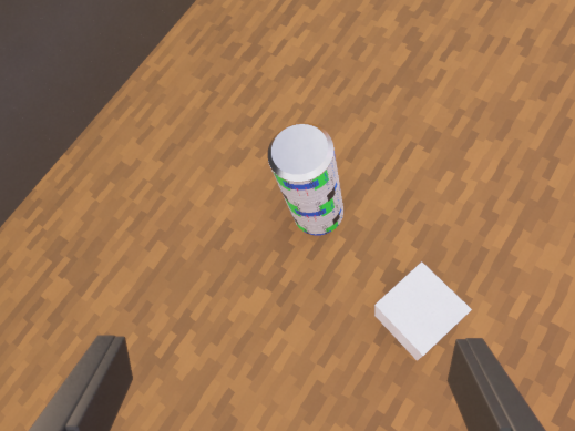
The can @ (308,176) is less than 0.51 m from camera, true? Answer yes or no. Yes
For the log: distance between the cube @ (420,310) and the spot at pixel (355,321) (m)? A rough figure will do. They're about 0.08 m apart.
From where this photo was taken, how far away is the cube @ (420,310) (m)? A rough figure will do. Roughly 0.37 m.
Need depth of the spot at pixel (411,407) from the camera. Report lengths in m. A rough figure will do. Roughly 0.39 m.
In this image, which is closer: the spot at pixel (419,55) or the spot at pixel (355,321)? The spot at pixel (355,321) sits closer.
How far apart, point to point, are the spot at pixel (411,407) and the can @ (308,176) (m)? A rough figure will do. I get 0.22 m.
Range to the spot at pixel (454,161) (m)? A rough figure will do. 0.47 m from the camera.
